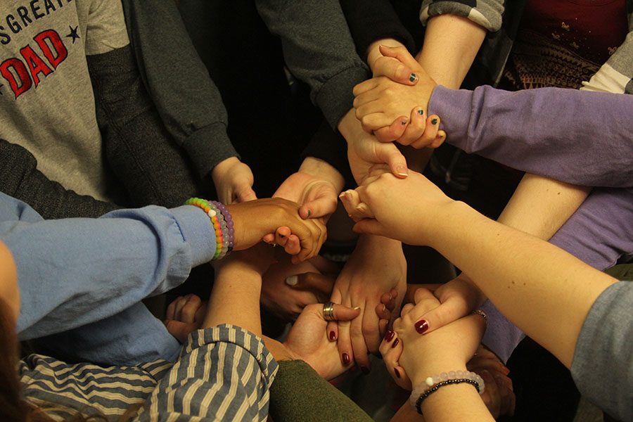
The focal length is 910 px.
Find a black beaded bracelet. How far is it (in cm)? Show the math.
Pixel: (440, 385)
Endpoints: (416, 401), (473, 380)
Apparent size = √((473 − 416)² + (401 − 380)²) = 61 px
Actual size ≈ 5.6 cm
Depth = focal length × actual size ÷ apparent size = 910 × 5.6 ÷ 61 = 83.5 cm
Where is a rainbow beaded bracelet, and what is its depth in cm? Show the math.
Pixel: (218, 224)
Endpoints: (204, 199), (230, 251)
Apparent size = √((230 − 204)² + (251 − 199)²) = 58 px
Actual size ≈ 5.8 cm
Depth = focal length × actual size ÷ apparent size = 910 × 5.8 ÷ 58 = 91.0 cm
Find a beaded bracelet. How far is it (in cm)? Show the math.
Pixel: (442, 382)
Endpoints: (408, 398), (480, 376)
Apparent size = √((480 − 408)² + (398 − 376)²) = 75 px
Actual size ≈ 6.8 cm
Depth = focal length × actual size ÷ apparent size = 910 × 6.8 ÷ 75 = 82.5 cm
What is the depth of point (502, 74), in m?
1.106
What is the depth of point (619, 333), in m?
0.707
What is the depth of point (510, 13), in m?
1.051
